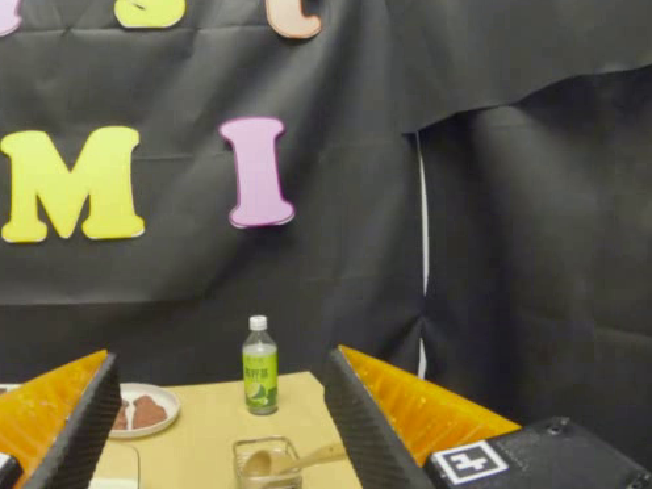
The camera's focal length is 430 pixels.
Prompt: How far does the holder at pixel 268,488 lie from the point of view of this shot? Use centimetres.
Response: 42.8 cm

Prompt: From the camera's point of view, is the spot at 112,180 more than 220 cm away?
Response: No

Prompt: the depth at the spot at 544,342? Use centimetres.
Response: 74.1 cm

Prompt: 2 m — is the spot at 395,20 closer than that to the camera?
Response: Yes

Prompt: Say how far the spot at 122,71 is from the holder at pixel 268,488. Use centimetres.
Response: 102.9 cm

